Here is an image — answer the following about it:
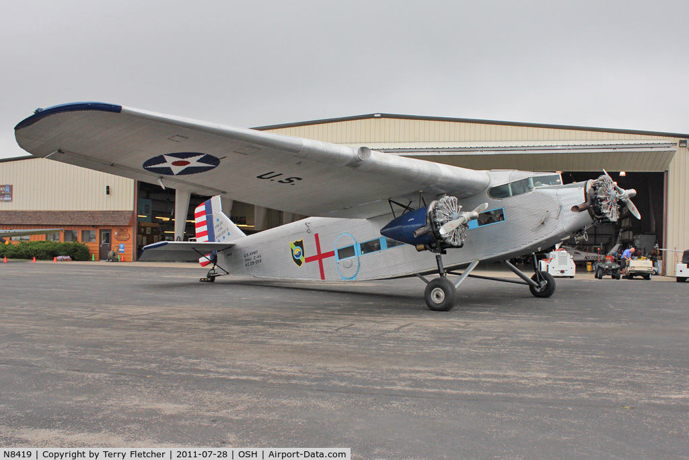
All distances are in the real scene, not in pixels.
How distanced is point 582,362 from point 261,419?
12.1ft

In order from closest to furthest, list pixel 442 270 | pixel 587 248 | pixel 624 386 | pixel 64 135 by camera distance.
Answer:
pixel 624 386 < pixel 64 135 < pixel 442 270 < pixel 587 248

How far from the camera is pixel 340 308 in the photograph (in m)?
10.3

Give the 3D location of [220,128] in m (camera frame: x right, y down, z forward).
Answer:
(-1.68, -1.37, 6.35)

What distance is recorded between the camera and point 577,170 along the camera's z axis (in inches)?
1152

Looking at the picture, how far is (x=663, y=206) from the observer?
29219mm

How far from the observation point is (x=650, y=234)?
33.7 meters

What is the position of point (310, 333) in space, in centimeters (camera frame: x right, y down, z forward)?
(-51, 155, 706)

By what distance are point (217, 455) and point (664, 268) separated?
3246 cm

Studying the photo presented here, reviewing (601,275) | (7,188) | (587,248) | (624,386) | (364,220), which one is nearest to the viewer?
(624,386)

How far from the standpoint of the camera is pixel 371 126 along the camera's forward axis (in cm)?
3147

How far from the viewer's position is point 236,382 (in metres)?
4.31

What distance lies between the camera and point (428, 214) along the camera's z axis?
9.59 meters

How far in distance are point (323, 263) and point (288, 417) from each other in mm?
10311

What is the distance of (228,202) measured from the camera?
41250mm

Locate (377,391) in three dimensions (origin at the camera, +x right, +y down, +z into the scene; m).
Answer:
(0.29, 1.40, 4.06)

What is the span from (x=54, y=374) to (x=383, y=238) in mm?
8619

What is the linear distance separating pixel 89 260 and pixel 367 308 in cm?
3900

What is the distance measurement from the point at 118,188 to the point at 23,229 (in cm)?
1006

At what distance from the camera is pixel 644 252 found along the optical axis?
3344cm

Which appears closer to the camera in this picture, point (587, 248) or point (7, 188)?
point (7, 188)

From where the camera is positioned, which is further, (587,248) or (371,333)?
(587,248)
